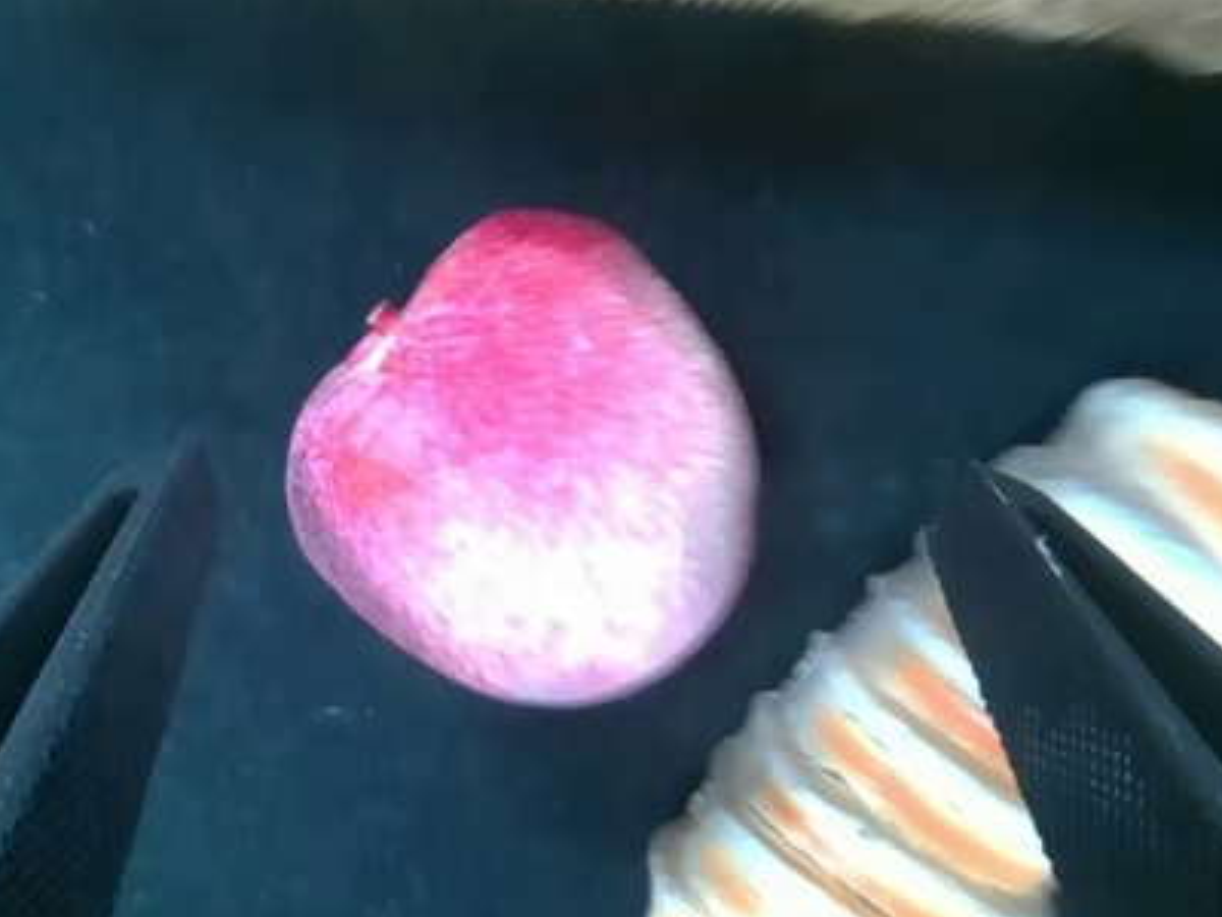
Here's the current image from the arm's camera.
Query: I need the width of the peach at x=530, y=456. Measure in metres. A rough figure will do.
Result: It's about 0.06 metres across.
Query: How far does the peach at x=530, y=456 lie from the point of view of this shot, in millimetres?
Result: Approximately 121 millimetres.
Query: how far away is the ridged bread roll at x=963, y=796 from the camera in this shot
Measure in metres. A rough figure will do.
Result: Depth: 0.16 metres.
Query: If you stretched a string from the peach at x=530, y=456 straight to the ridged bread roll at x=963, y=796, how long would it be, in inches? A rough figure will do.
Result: Straight line: 4 inches.
